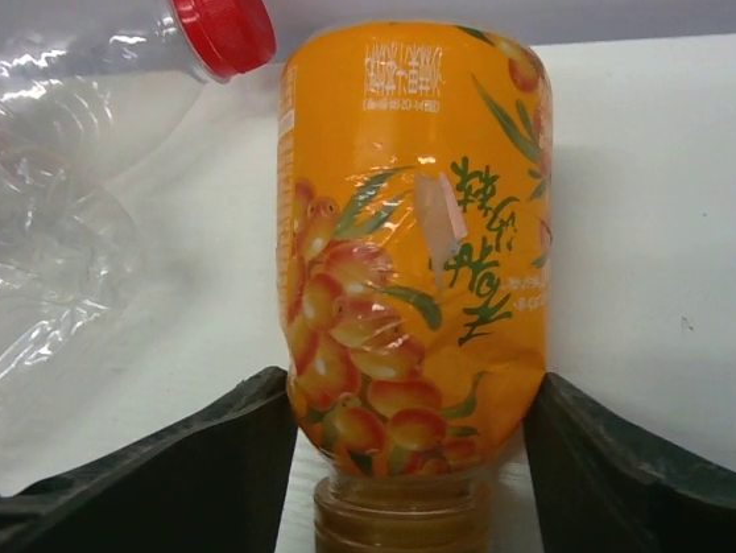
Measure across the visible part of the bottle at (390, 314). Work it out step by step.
Real size ≈ 5.3 cm
Endpoints: (281, 314), (545, 314)
Size in pixels = 545 - 281 = 264 px
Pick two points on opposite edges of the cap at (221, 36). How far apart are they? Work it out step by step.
Real size ≈ 2.5 cm
Endpoints: (187, 36), (275, 36)
Size in pixels = 275 - 187 = 88 px
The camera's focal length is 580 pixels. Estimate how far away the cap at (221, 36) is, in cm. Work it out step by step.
Depth = focal length × real size / size in pixels = 580 × 2.5 / 88 = 16.5 cm
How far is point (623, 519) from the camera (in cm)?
7.7
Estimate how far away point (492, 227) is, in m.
0.106
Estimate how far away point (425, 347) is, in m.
0.104
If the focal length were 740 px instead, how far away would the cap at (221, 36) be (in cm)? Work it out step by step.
Depth = focal length × real size / size in pixels = 740 × 2.5 / 88 = 21.0 cm
